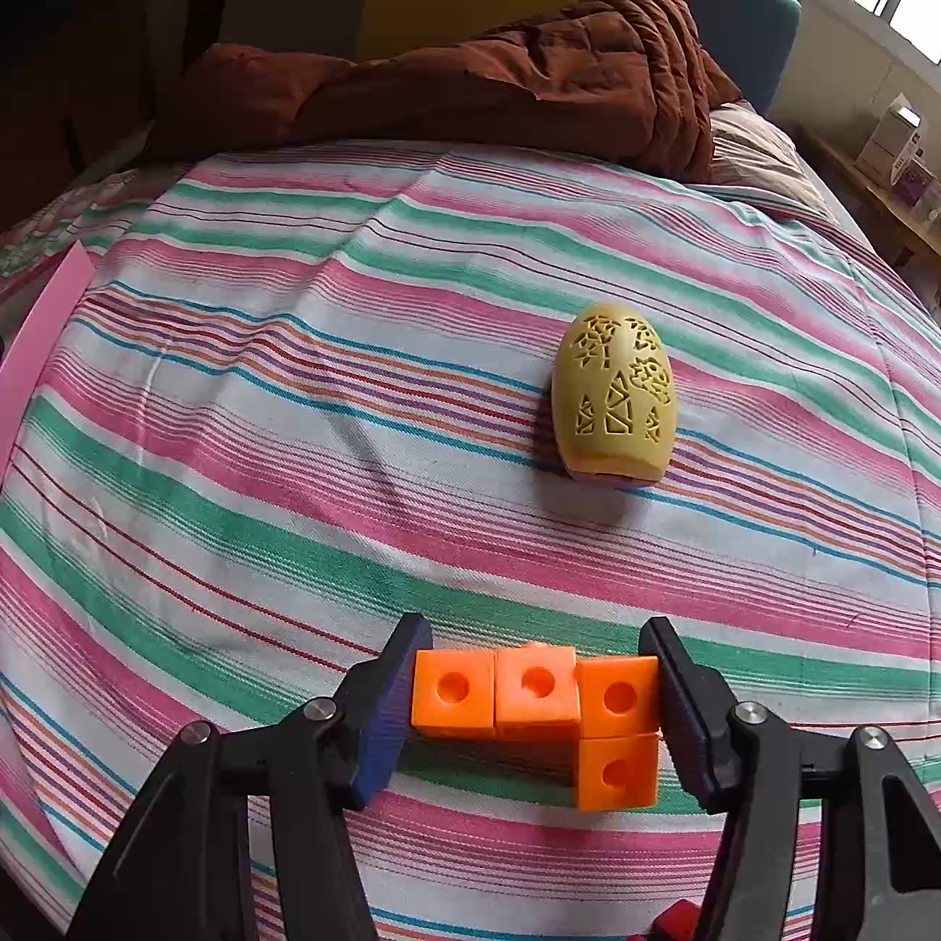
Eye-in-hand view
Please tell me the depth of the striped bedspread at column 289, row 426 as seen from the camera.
136 mm
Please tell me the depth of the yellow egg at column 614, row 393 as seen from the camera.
135 mm
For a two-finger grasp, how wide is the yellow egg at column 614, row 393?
42 mm
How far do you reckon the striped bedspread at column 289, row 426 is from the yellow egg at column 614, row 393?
111 mm
